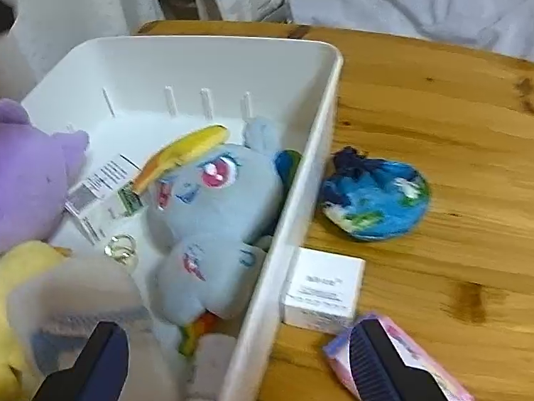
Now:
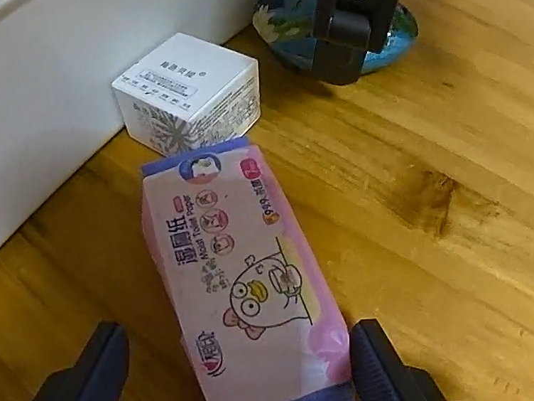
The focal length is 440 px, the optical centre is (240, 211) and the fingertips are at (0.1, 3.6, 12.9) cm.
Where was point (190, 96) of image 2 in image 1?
[342, 299]
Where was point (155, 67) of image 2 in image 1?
[305, 283]
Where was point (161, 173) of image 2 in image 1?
[340, 348]
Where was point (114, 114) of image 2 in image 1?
[278, 315]
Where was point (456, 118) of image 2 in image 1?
[466, 239]
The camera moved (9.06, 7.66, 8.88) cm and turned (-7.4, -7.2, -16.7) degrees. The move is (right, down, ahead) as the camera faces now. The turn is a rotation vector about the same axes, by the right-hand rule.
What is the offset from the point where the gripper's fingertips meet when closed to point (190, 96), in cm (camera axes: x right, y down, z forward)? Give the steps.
Same point in image 1: (342, 299)
Lens distortion: small
With the camera's turn undone = (342, 299) rotated by (7.4, 7.2, 16.7) degrees = (376, 278)
Disparity in x = 376 - 190 = 186 px
Pixels from centre = 376 - 240 = 136 px
Depth = (focal length * move right - pixels from centre * move ahead) / disparity = (440 * 9.06 - 136 * 8.88) / 186 = (3986.4 - 1207.68) / 186 = 2778.72 / 186 = 14.9 cm
Right of the camera ≈ -1.8 cm
Down from the camera ≈ -4.0 cm
From the fingertips = (right, down, depth) - fingertips = (-1.8, -4.0, 14.9) - (0.1, 3.6, 12.9) = (-1.9, -7.6, 2.0) cm
Between the fingers? no
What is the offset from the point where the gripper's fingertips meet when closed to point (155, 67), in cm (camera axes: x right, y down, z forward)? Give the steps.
Same point in image 1: (305, 283)
Lens distortion: small
With the camera's turn undone = (305, 283) rotated by (7.4, 7.2, 16.7) degrees = (345, 251)
Disparity in x = 345 - 155 = 190 px
Pixels from centre = 345 - 240 = 105 px
Depth = (focal length * move right - pixels from centre * move ahead) / disparity = (440 * 9.06 - 105 * 8.88) / 190 = (3986.4 - 932.4) / 190 = 3054 / 190 = 16.1 cm
Right of the camera ≈ -3.3 cm
Down from the camera ≈ -5.5 cm
From the fingertips = (right, down, depth) - fingertips = (-3.3, -5.5, 16.1) - (0.1, 3.6, 12.9) = (-3.4, -9.1, 3.2) cm
Between the fingers? no
